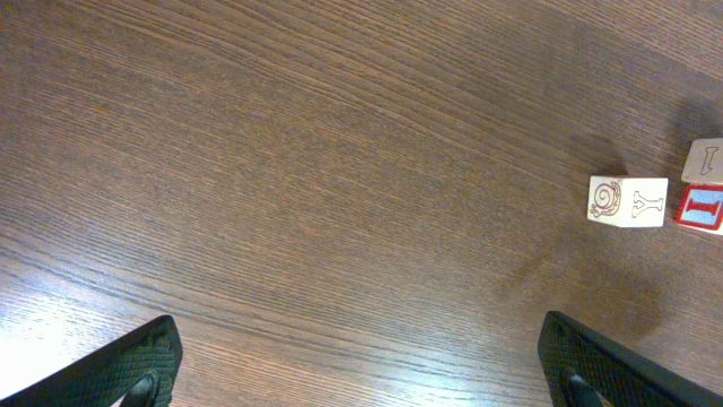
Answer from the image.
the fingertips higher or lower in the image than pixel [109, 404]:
Higher.
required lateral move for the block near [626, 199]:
Right.
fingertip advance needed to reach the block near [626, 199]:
0.131 m.
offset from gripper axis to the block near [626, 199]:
0.162 m to the right, then 0.023 m down.
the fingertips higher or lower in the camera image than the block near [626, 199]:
Lower.
